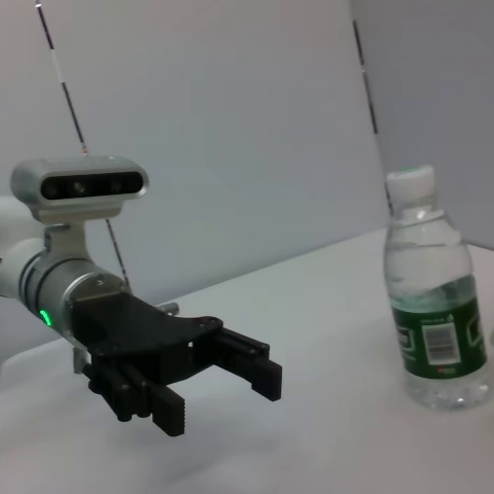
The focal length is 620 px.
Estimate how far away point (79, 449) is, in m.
0.562
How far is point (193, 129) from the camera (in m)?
0.861
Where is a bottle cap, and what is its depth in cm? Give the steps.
Position in the image: (414, 184)
Edges: (408, 170), (415, 200)
Size in the image = √((415 - 408)² + (200 - 170)²) = 31 px
Actual size ≈ 2.1 cm
Depth = focal length × actual size / size in the image = 620 × 2.1 / 31 = 42.0 cm
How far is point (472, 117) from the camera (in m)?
0.698
